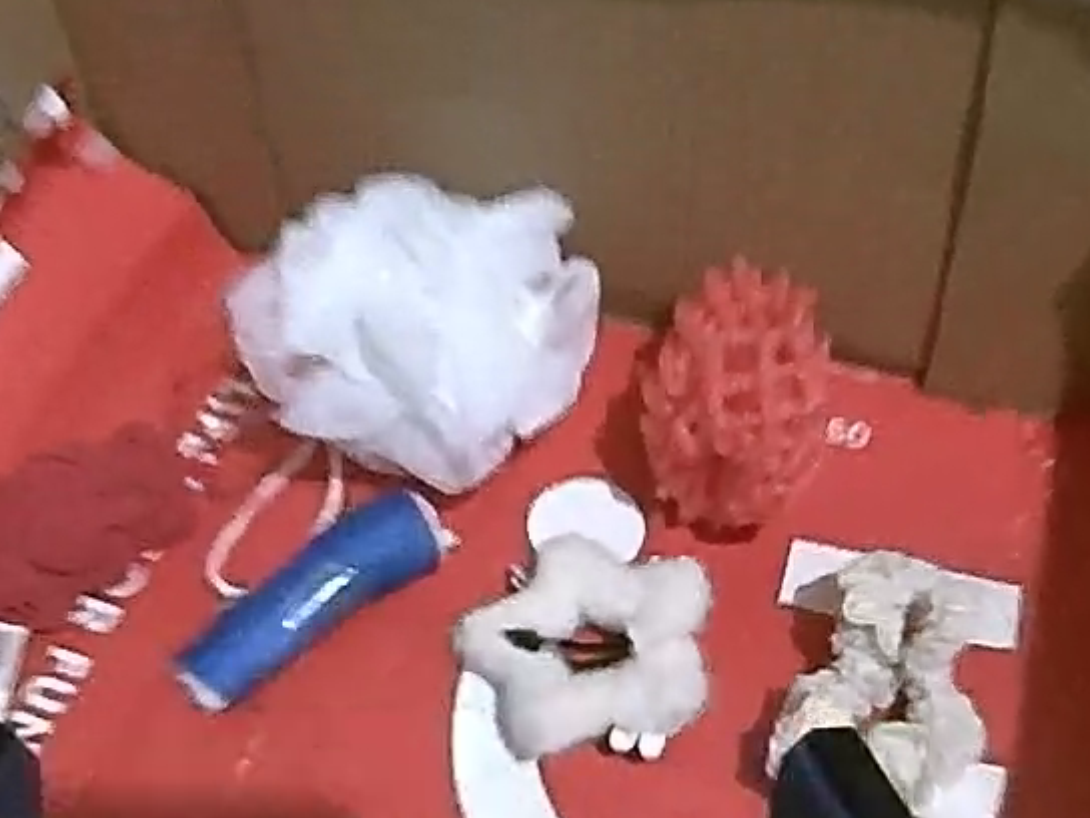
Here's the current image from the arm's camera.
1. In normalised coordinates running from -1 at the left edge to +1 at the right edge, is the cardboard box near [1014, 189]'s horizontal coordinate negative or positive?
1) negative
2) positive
2
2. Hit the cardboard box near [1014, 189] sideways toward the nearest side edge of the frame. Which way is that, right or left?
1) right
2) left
1
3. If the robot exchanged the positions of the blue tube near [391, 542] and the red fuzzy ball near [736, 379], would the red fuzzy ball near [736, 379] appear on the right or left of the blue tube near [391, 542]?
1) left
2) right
1
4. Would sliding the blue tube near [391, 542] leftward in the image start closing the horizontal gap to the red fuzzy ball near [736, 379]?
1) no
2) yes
1
